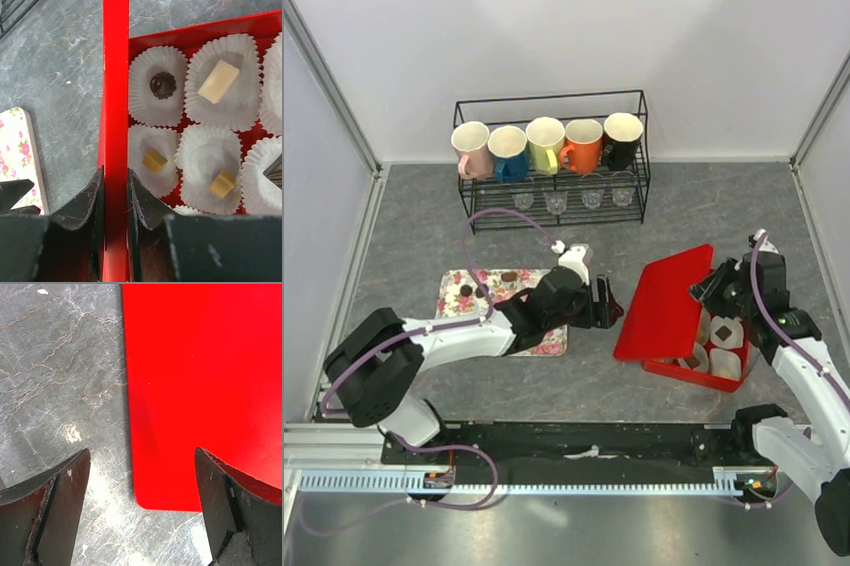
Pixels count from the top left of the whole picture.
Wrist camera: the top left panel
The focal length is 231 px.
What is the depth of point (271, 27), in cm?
18.5
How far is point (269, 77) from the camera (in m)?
0.205
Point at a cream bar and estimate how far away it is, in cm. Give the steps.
Position in the image: (218, 81)
Edges: (209, 75), (228, 88)
Size in the image = √((228 − 209)² + (88 − 75)²) = 23 px
Physical size ≈ 2.1 cm
Distance = focal length × physical size ÷ size in the image = 231 × 2.1 ÷ 23 = 21.1 cm
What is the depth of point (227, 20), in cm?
17.5
